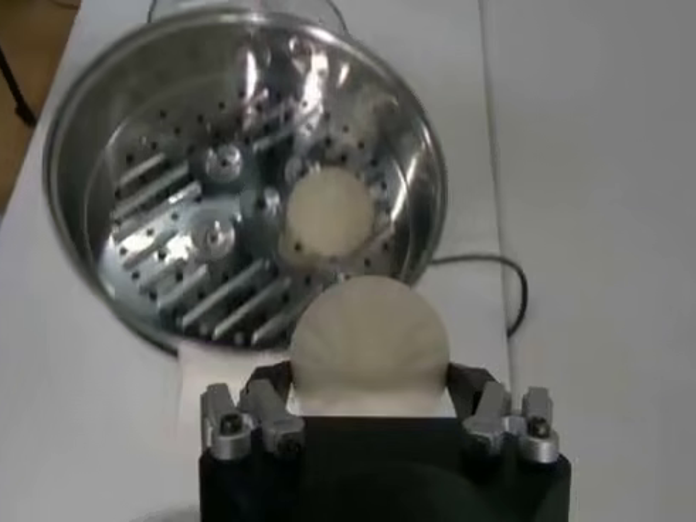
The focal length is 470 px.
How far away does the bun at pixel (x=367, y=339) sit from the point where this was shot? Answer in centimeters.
22.8 centimeters
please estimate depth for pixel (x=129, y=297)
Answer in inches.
14.4 inches
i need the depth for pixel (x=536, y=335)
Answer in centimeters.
58.2 centimeters
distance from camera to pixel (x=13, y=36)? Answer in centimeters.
143.7 centimeters
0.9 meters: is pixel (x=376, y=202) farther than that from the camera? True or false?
false
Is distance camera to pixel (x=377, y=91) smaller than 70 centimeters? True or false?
true
